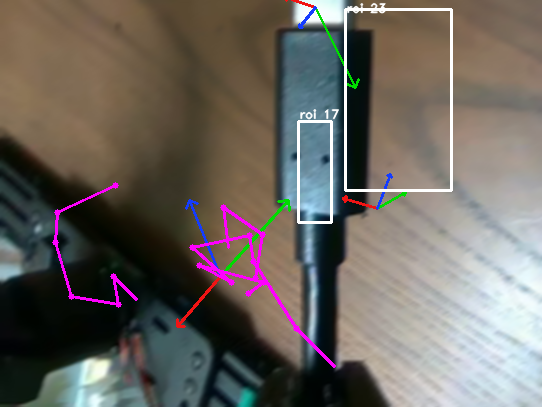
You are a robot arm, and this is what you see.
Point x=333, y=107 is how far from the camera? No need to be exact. 86 mm
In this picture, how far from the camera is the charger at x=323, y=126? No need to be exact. 87 mm
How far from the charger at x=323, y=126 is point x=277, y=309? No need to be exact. 300 mm
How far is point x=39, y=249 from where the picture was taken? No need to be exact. 485 mm
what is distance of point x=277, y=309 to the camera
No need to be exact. 378 mm
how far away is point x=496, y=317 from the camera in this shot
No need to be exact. 291 mm
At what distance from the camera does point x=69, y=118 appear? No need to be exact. 494 mm
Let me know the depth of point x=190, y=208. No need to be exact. 417 mm
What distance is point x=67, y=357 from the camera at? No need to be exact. 395 mm
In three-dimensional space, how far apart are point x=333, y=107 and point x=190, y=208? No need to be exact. 337 mm
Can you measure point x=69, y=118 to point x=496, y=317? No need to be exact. 343 mm
